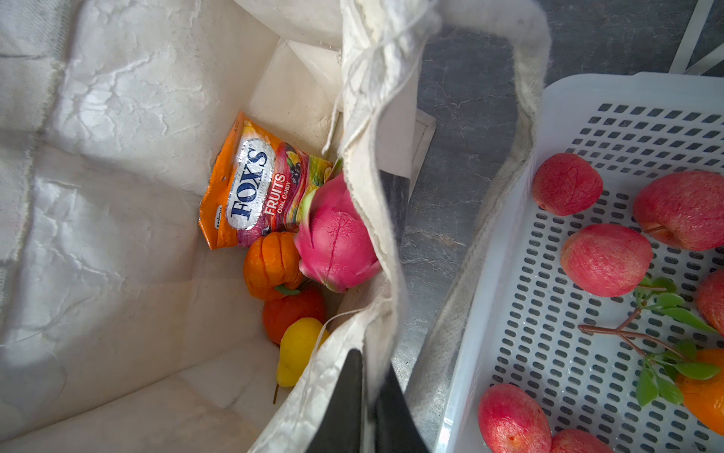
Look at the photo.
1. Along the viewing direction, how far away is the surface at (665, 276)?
I'd estimate 9.5 in.
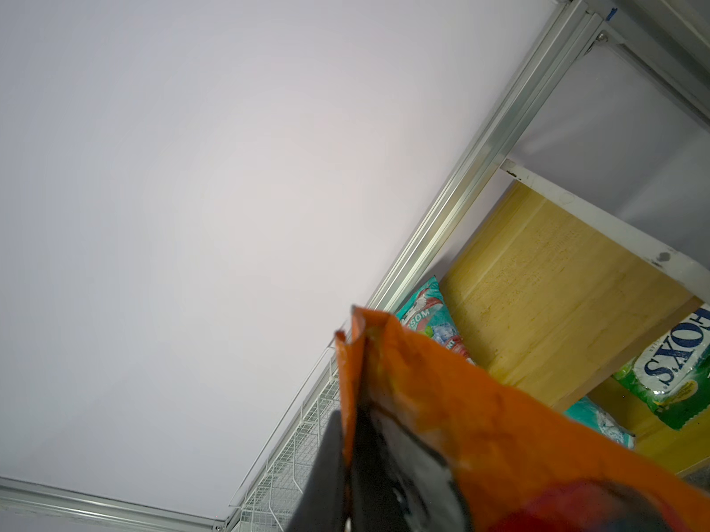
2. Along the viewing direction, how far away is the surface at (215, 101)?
I'd estimate 11.7 in.
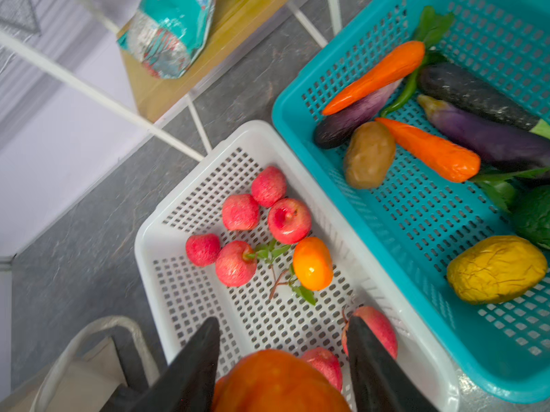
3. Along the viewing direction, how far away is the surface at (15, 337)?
I'd estimate 24.6 in.
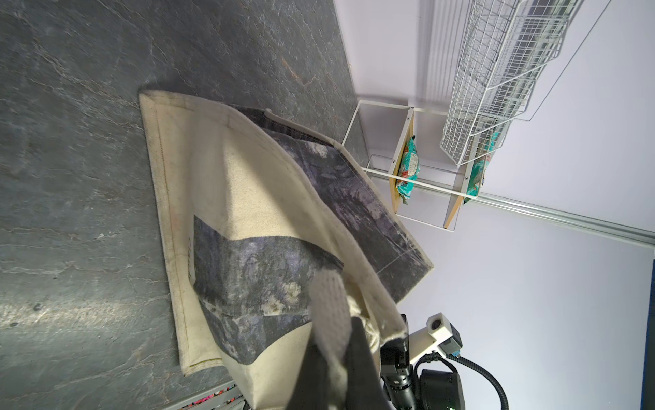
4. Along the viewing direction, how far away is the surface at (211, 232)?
I'd estimate 8.5 in.
